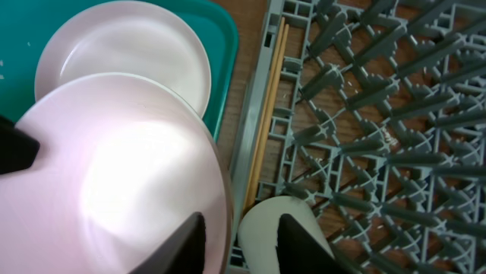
- Suppose the robot wants the pink plate at (127,171) dead centre in its view. Should it rotate the camera left or right?
- Left
- Suppose the pink plate at (127,171) moved straight down the image without any sideways drift. Would it end up in the right half of the frame?
- No
